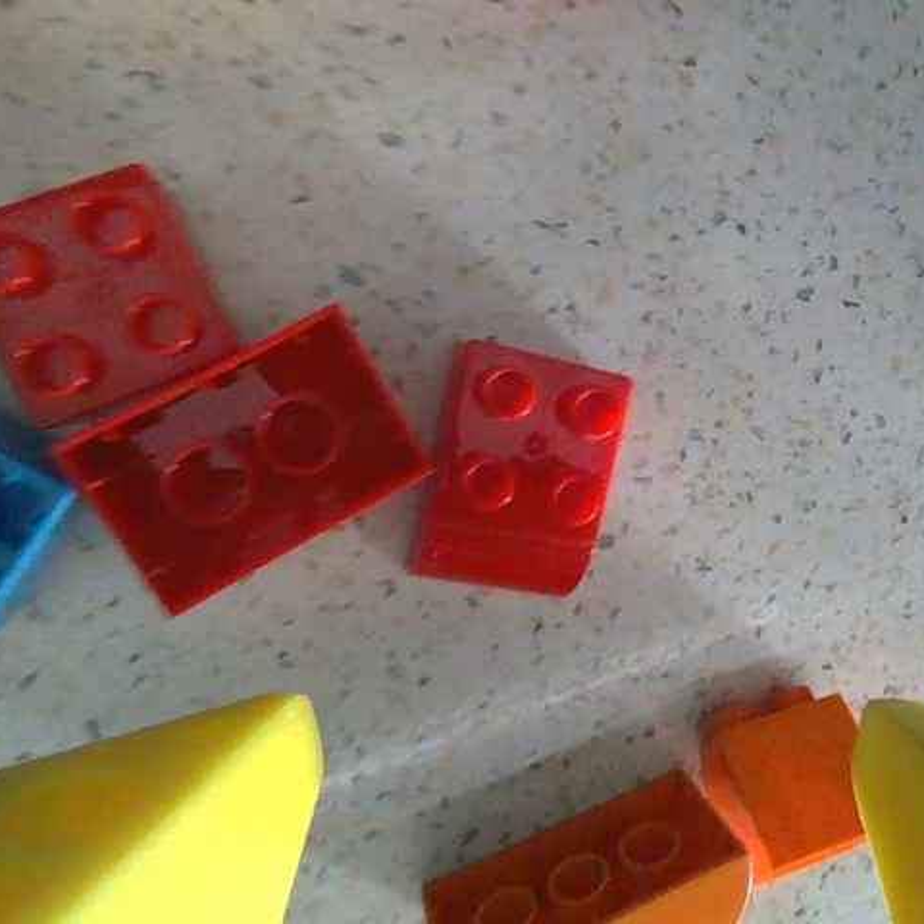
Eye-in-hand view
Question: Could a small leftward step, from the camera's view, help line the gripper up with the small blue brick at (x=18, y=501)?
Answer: Yes

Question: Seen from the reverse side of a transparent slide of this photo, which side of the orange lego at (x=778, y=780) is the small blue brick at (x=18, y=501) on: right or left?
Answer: Right

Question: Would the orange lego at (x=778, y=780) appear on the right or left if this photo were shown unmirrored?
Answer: Right

